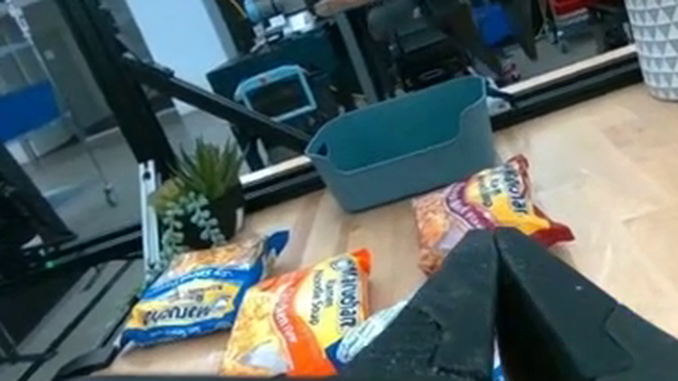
The separation between the fingertips and the packet located at (487, 201) measures 14in.
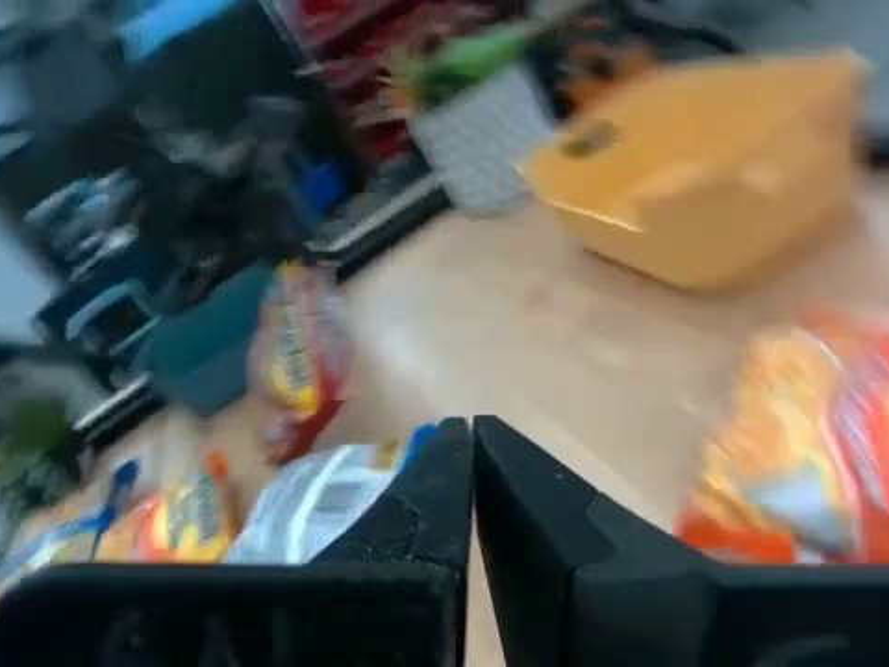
The separation between the fingertips and the packet located at (852, 456) measures 6in.
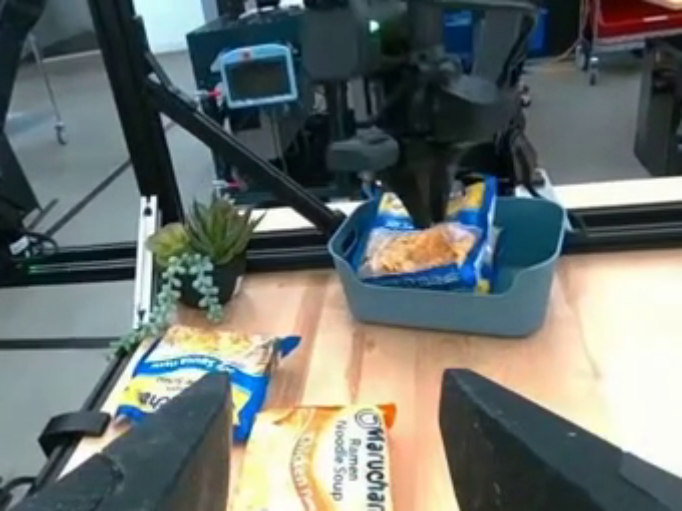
The separation between the fingertips and the orange-and-yellow crinkly plastic Maruchan packet located at (311, 509) measures 12in.
